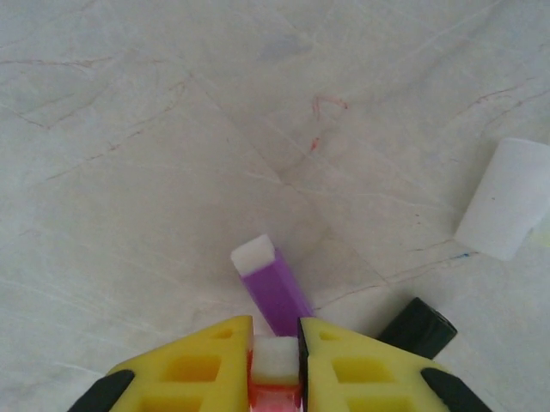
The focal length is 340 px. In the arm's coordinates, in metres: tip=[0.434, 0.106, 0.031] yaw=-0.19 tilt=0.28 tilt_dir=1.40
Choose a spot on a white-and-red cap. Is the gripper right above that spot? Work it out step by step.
White-and-red cap: at (275, 360)
Spot straight below the gripper: (276, 334)
Offset right in the picture ≈ 0.000 m
Offset up in the picture ≈ 0.006 m, after correcting for the viewing angle (in raw pixels, the point is below the landing spot)
Picture right, in the arm's axes = (cos(yaw), sin(yaw)) = (cos(-0.19), sin(-0.19)) = (0.982, -0.189)
Picture up, in the arm's axes = (-sin(yaw), cos(yaw)) = (0.189, 0.982)
Move = offset right × picture right + offset up × picture up = 0.000 × (0.982, -0.189) + 0.006 × (0.189, 0.982) = (0.001, 0.006) m
New position = tip + move = (0.434, 0.106) + (0.001, 0.006) = (0.435, 0.112) m
Distance to move = √(0.001² + 0.006²) = 0.006 m
Lined up (within 0.02 m)? 0.006 < 0.02, so yes
